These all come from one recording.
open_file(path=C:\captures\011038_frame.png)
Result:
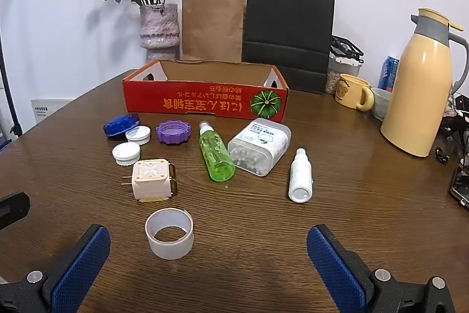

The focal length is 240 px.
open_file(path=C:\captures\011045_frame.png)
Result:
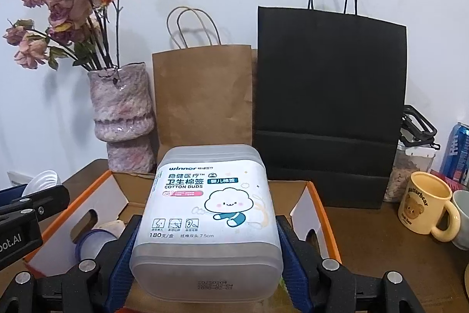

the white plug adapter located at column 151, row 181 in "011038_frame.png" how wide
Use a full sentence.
The span of the white plug adapter located at column 151, row 181 in "011038_frame.png" from edge to edge is 4.9 cm.
